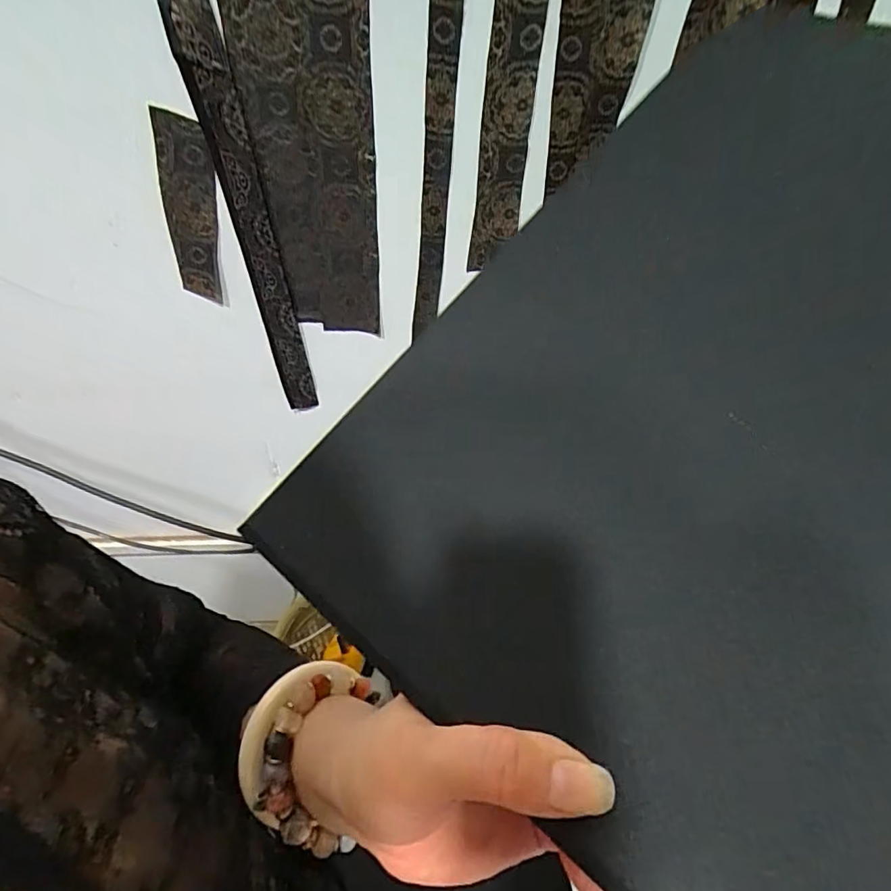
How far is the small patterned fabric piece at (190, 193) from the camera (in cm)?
51.9
